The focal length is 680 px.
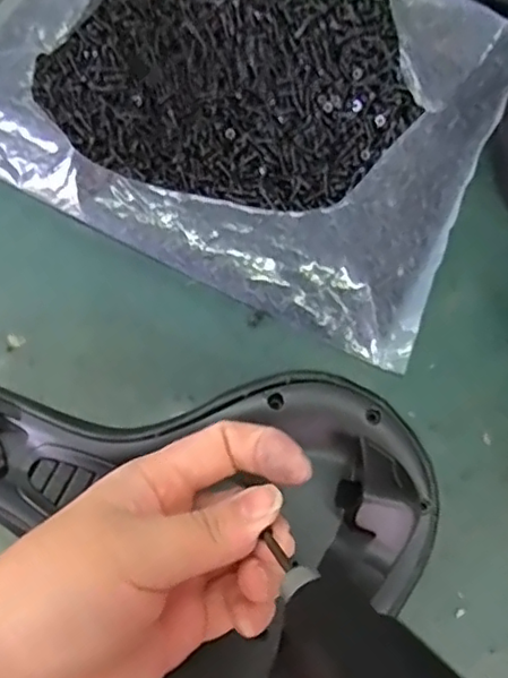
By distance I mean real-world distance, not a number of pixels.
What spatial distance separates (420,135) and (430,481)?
19.6 centimetres

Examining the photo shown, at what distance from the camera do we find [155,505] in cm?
22.7

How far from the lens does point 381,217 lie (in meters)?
0.387

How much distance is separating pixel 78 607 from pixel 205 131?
28.8 centimetres

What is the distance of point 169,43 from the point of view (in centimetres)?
41.0

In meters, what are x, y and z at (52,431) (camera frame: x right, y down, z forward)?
(-0.095, 0.044, 0.307)

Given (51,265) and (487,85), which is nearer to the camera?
(51,265)

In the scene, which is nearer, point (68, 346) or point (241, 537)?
point (241, 537)

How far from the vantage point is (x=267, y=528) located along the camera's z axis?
225mm

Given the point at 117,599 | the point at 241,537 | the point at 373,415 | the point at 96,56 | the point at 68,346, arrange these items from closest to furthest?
1. the point at 117,599
2. the point at 241,537
3. the point at 373,415
4. the point at 68,346
5. the point at 96,56

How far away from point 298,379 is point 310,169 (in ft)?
0.480

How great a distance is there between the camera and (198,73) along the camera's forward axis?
1.338 ft

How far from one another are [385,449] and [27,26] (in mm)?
311

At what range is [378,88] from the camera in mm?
402

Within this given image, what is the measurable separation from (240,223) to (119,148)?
3.19 inches

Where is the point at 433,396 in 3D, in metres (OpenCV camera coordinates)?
(0.095, 0.032, 0.374)

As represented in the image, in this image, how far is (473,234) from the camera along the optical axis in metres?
0.400

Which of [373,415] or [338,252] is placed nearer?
[373,415]

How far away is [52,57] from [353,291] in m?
0.213

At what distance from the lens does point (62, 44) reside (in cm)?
39.3

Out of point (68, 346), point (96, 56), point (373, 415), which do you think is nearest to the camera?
point (373, 415)

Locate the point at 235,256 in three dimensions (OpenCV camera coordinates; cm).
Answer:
(-1.1, -4.3, 37.3)

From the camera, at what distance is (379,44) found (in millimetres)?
412
